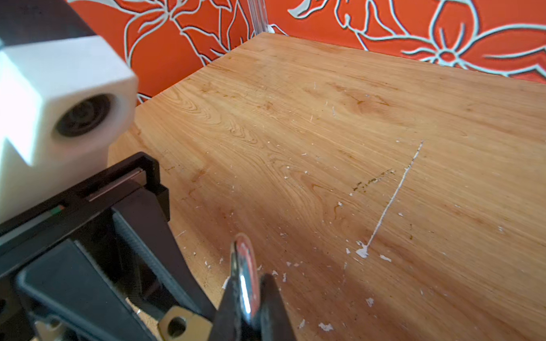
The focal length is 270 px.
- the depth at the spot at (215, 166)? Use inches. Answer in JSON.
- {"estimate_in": 16.5}
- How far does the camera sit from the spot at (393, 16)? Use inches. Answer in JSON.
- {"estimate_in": 20.4}
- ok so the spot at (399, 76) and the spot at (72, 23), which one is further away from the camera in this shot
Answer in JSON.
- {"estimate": "spot at (399, 76)"}
